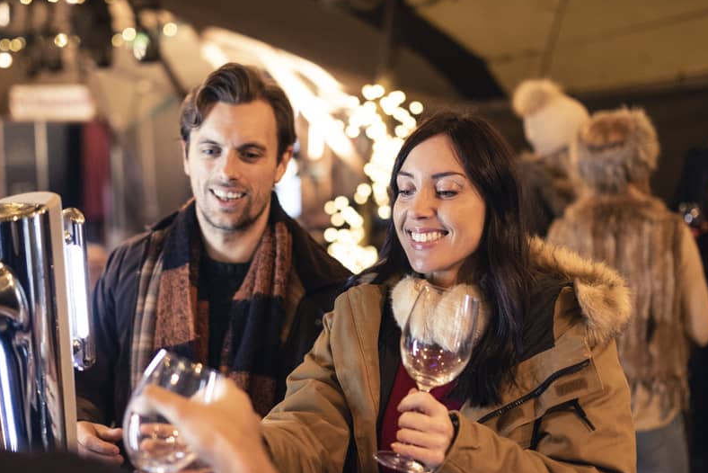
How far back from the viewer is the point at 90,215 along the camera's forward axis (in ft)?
41.2

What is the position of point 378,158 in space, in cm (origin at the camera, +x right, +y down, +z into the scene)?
(13, -42, 528)

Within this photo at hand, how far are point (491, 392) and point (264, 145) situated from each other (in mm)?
995

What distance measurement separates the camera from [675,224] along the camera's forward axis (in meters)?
3.54

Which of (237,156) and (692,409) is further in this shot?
(692,409)

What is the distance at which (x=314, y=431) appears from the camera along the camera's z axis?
1.92 meters

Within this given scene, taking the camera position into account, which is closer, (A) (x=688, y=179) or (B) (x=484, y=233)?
(B) (x=484, y=233)

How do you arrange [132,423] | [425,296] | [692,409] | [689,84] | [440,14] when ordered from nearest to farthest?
[132,423] → [425,296] → [692,409] → [689,84] → [440,14]

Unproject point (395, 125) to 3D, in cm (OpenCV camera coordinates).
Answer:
(23, -62, 543)

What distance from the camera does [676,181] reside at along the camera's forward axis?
6.16m

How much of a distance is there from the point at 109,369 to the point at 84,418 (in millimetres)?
182

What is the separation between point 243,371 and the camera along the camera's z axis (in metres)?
2.39

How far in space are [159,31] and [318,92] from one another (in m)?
1.66

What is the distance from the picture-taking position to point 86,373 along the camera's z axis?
2.52m

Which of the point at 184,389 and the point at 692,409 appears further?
the point at 692,409

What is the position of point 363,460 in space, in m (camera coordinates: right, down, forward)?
(0.02, 0.46, 1.96)

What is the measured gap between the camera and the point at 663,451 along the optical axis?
351 cm

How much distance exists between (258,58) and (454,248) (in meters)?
8.25

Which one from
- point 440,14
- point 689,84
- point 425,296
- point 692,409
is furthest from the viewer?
point 440,14

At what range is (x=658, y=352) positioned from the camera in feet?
11.6

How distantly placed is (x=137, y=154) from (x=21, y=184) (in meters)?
1.71

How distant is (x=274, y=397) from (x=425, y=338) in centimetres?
81

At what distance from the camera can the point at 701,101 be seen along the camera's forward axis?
585cm
